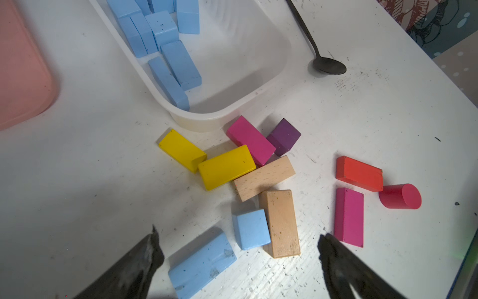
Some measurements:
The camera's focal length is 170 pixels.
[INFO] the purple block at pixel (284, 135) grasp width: 29 mm
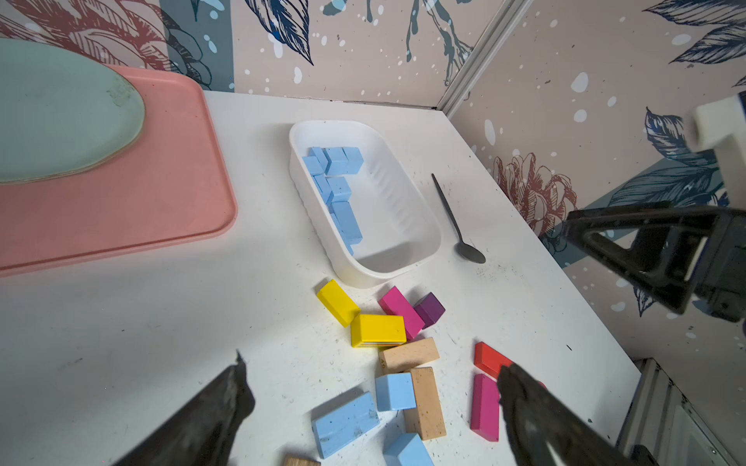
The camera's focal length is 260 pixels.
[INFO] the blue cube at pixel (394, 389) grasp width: 39 mm
